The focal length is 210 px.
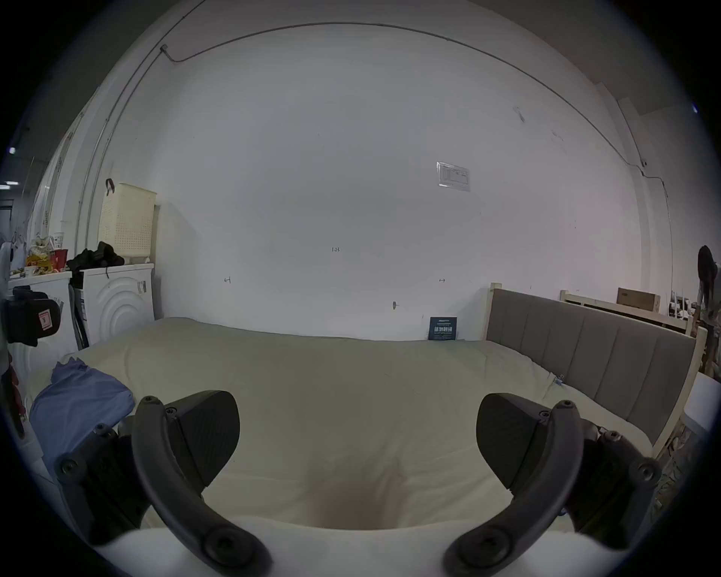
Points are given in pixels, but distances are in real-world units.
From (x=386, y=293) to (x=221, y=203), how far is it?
3.729 feet

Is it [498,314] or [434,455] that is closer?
[434,455]

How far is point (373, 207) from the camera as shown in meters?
1.108

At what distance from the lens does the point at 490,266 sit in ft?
3.839

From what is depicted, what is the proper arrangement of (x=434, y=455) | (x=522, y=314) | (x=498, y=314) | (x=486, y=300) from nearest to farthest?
(x=434, y=455)
(x=522, y=314)
(x=498, y=314)
(x=486, y=300)

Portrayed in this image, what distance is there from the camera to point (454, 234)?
3.750 feet

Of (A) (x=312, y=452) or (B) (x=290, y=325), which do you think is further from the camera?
(B) (x=290, y=325)

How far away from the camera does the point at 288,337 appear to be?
1047 mm

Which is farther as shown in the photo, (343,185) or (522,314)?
(343,185)

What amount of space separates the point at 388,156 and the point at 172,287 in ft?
5.357

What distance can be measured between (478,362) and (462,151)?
4.068 feet

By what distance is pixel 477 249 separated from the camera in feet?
3.795

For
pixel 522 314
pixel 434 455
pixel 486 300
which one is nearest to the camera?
pixel 434 455

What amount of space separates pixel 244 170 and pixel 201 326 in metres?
0.964

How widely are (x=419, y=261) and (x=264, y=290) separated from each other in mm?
890

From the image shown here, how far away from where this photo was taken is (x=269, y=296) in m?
1.135

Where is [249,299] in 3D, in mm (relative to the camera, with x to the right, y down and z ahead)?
(-641, 59, 1131)

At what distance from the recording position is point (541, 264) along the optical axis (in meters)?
1.185

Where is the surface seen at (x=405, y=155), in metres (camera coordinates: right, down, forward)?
(0.264, -0.780, 1.078)

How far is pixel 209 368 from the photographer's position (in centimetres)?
59.4

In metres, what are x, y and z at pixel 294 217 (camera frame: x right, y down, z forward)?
(-0.364, -0.393, 1.096)

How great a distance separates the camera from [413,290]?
46.04 inches

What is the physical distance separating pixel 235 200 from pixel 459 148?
1.428m
